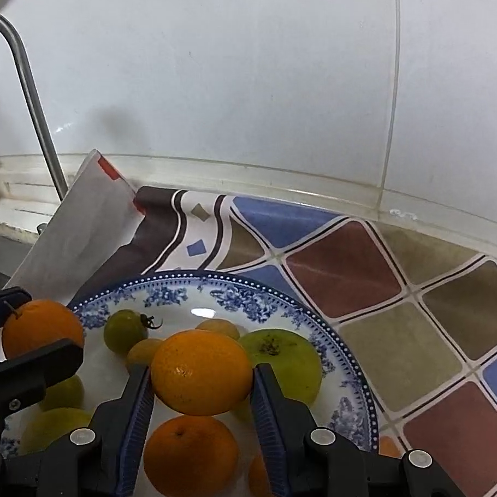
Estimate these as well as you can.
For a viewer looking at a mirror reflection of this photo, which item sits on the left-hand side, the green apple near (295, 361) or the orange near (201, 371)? the green apple
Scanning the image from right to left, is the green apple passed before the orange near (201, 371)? yes
